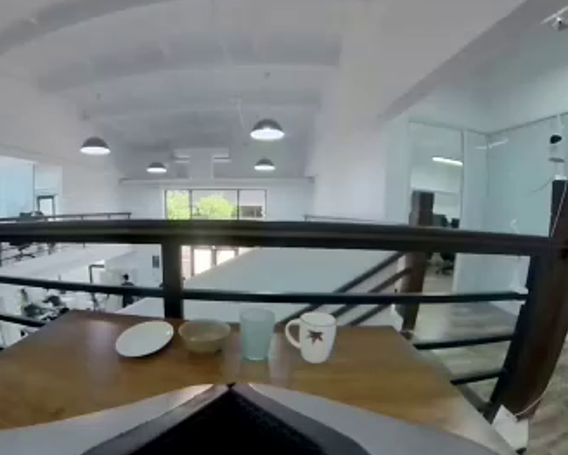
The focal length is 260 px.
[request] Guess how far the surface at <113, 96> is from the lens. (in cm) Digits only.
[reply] 338
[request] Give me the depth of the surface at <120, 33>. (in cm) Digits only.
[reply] 245
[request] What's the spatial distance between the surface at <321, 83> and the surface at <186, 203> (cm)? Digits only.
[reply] 319
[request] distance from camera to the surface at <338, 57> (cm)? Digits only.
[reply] 338
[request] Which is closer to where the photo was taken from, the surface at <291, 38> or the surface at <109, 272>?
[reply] surface at <291, 38>
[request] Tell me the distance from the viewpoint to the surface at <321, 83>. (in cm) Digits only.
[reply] 388
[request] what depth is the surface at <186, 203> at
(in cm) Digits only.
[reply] 489
